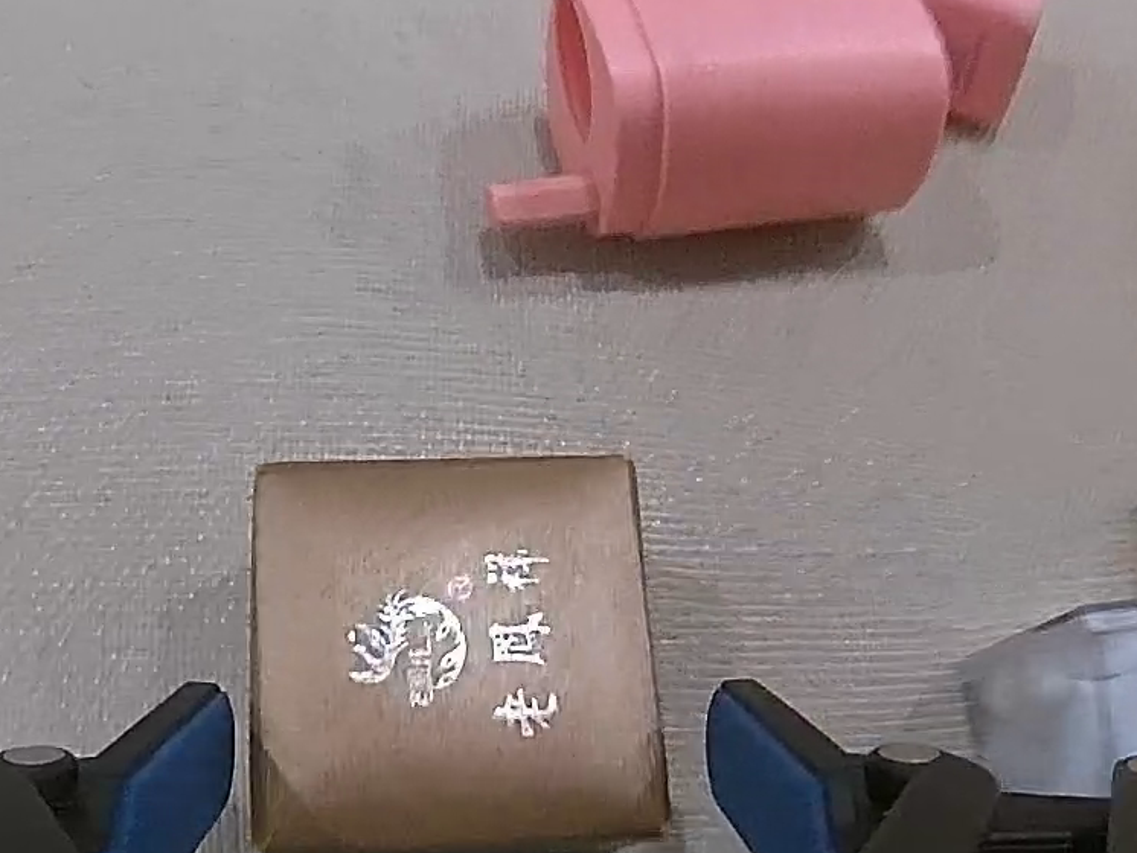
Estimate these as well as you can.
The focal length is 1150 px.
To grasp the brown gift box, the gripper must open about 5 centimetres.
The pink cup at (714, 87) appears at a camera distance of 21 centimetres.
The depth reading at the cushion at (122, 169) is 27 centimetres.
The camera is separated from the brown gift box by 15 centimetres.
